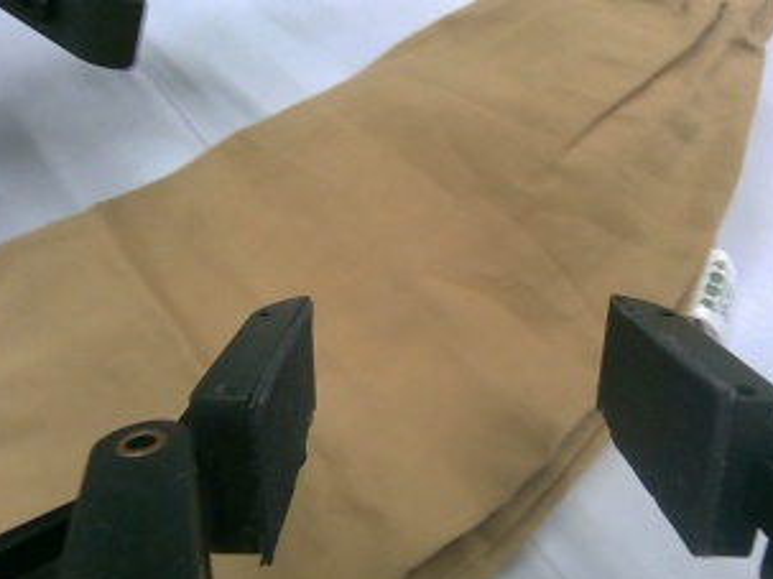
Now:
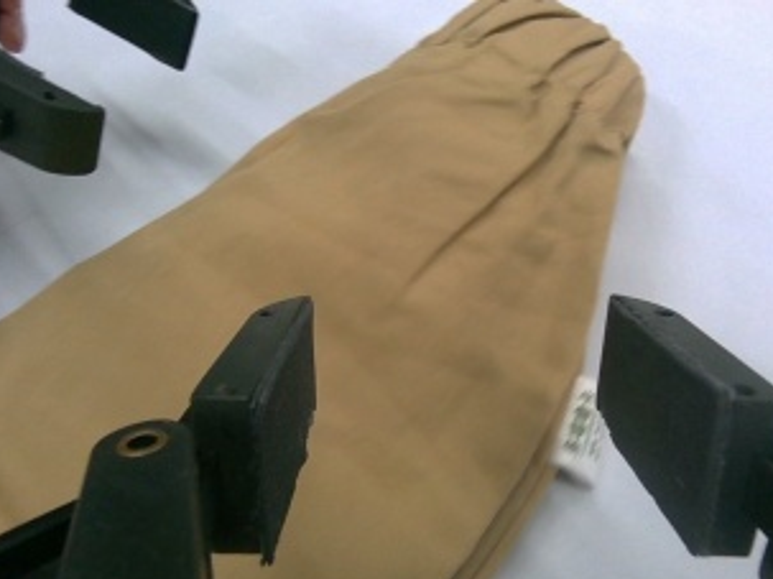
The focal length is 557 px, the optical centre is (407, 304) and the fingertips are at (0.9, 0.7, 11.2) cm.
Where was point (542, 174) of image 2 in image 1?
[689, 64]
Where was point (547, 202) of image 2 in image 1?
[695, 89]
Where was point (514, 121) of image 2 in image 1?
[664, 17]
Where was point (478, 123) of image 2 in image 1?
[630, 18]
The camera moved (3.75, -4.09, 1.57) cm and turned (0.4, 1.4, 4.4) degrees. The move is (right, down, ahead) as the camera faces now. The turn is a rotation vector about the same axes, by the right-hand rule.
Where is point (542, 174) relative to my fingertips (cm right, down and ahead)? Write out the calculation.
Same point in image 1: (689, 64)
Lens distortion: small
With the camera's turn undone = (689, 64) rotated by (-0.4, -1.4, -4.4) degrees = (653, 51)
Parallax in y = 51 - 174 = -123 px
Pixels from centre = 51 - 304 = -253 px
Depth = (focal length * move down - pixels from centre * move ahead) / parallax = (557 * (-4.09) - (-253) * 1.57) / (-123) = (-2278.13 - (-397.21)) / (-123) = -1880.92 / (-123) = 15.3 cm
Right of the camera = (x - centre x) * depth / focal length = (542 - 407) * 15.3 / 557 = 3.7 cm
Down from the camera = (y - centre y) * depth / focal length = (174 - 304) * 15.3 / 557 = -3.6 cm
Offset = (right, down, depth) - fingertips = (3.7, -3.6, 15.3) - (0.9, 0.7, 11.2) = (2.8, -4.3, 4.1) cm
Between the fingers? no
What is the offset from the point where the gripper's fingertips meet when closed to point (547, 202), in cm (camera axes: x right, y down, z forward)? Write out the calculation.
Same point in image 1: (695, 89)
Lens distortion: small
With the camera's turn undone = (695, 89) rotated by (-0.4, -1.4, -4.4) degrees = (660, 75)
Parallax in y = 75 - 202 = -127 px
Pixels from centre = 75 - 304 = -229 px
Depth = (focal length * move down - pixels from centre * move ahead) / parallax = (557 * (-4.09) - (-229) * 1.57) / (-127) = (-2278.13 - (-359.53)) / (-127) = -1918.6 / (-127) = 15.1 cm
Right of the camera = (x - centre x) * depth / focal length = (547 - 407) * 15.1 / 557 = 3.8 cm
Down from the camera = (y - centre y) * depth / focal length = (202 - 304) * 15.1 / 557 = -2.8 cm
Offset = (right, down, depth) - fingertips = (3.8, -2.8, 15.1) - (0.9, 0.7, 11.2) = (2.9, -3.5, 3.9) cm
Between the fingers? no
